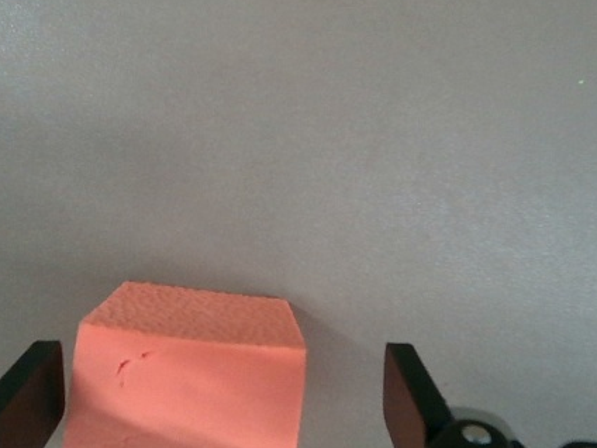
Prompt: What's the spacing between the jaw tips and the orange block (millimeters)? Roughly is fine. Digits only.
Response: 36

